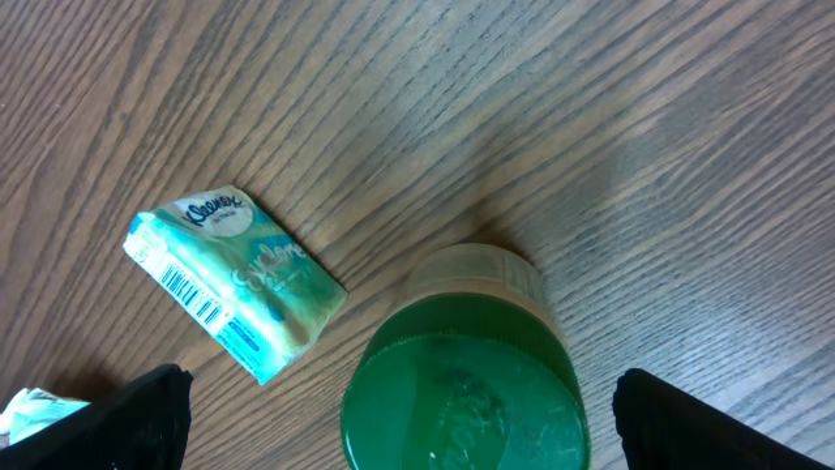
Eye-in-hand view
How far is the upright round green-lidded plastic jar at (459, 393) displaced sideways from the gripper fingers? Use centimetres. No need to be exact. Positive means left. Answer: -1
